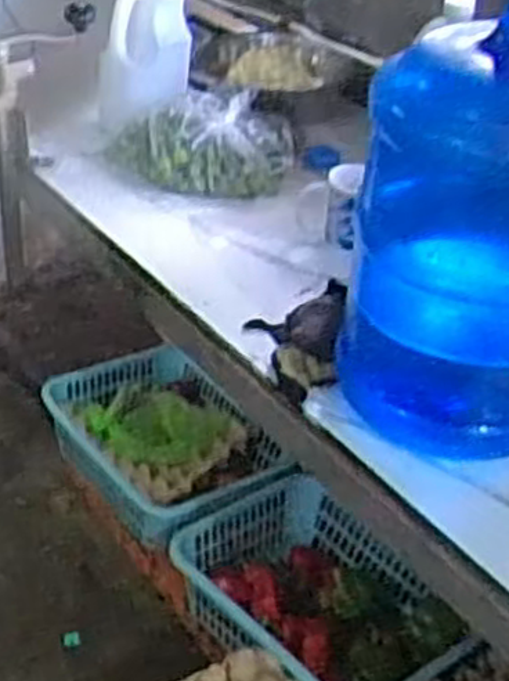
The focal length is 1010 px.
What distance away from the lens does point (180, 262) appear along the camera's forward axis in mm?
1343

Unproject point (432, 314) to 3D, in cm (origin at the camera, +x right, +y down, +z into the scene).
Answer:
(18.9, -2.7, 109.9)

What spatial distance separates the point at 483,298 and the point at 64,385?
0.937 metres

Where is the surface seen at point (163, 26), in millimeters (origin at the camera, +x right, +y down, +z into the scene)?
(-141, -484, 1565)

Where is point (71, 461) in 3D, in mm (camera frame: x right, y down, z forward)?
(-333, 220, 1822)

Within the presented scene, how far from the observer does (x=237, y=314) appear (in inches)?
49.04

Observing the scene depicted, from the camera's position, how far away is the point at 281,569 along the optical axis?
1.529 m

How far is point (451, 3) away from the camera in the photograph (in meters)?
1.376

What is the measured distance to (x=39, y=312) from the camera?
89.74 inches

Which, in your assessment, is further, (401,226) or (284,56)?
(284,56)

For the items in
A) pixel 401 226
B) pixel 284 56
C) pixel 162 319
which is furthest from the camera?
pixel 284 56

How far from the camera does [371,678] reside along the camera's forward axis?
4.536ft

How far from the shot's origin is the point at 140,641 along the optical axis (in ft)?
5.522

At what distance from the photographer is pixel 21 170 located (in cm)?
153.5

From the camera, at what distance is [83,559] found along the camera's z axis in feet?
5.780

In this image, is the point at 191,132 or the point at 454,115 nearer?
the point at 454,115

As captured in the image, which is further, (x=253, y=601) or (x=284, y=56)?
(x=284, y=56)

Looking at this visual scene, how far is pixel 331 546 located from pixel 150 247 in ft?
1.831

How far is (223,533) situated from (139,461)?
0.221 m

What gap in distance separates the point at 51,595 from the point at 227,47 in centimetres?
98.3

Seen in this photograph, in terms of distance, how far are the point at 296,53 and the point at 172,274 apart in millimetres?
526

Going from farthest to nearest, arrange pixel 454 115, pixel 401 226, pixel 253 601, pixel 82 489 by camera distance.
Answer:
1. pixel 82 489
2. pixel 253 601
3. pixel 401 226
4. pixel 454 115

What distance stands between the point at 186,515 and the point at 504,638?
2.112ft
